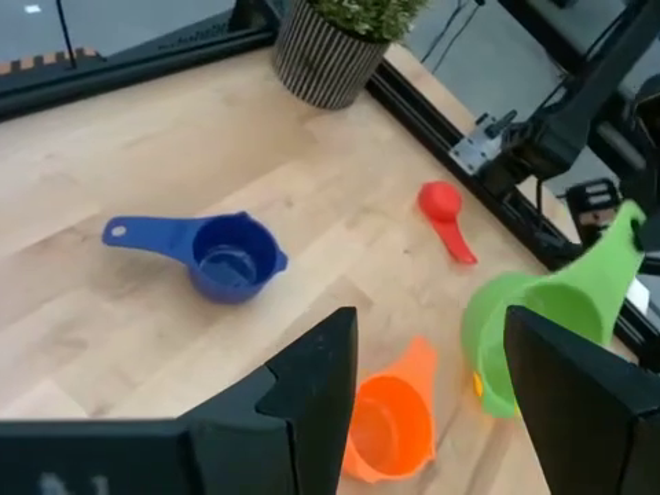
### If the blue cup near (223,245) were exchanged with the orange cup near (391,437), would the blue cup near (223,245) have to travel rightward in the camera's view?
yes

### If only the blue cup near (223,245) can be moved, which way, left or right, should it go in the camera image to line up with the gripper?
right

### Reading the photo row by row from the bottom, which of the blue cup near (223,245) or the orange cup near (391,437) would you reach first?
the orange cup

